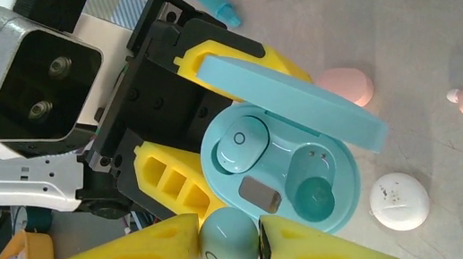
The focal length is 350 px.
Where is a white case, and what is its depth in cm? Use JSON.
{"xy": [399, 200], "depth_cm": 30.5}
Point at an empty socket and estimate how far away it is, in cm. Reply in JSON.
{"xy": [312, 196], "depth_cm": 11.5}
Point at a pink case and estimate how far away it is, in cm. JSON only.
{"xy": [345, 84], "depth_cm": 36.3}
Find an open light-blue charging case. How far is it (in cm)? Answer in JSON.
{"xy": [282, 166], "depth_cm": 12.0}
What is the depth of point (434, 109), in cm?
32.2
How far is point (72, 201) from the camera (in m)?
0.427
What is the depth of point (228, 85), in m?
0.099
